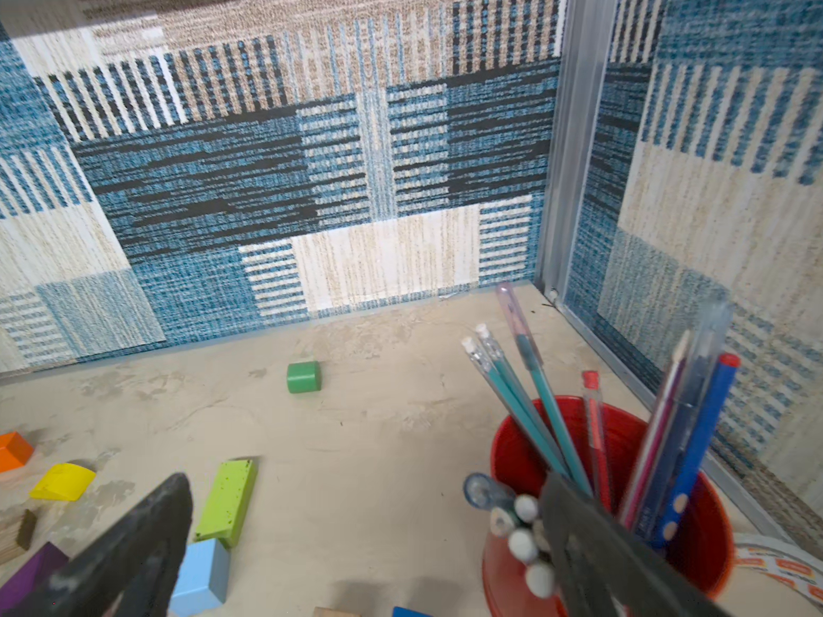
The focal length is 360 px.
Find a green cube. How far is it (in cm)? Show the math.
Pixel: (227, 501)
Edges: (208, 496), (247, 506)
Size in pixels = √((247 − 208)² + (506 − 496)²) = 40 px
Actual size ≈ 3.4 cm
Depth = focal length × actual size ÷ size in pixels = 360 × 3.4 ÷ 40 = 30.6 cm
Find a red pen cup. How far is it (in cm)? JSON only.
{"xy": [699, 552], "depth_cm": 15.4}
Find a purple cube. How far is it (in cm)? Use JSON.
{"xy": [47, 560], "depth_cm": 26.2}
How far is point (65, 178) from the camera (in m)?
0.411
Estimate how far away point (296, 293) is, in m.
0.512
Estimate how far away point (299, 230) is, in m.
0.468
